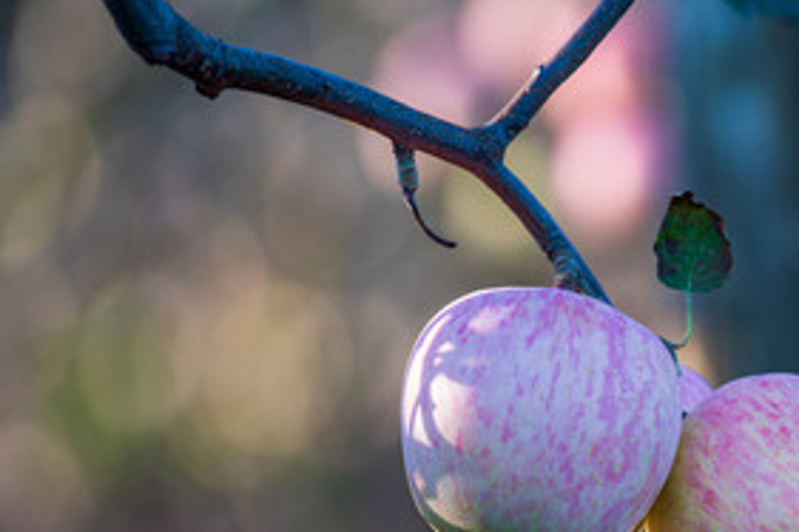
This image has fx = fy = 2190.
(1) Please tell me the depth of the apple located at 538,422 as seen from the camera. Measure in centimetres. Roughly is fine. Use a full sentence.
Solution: The estimated depth of the apple located at 538,422 from the camera is 60 centimeters.
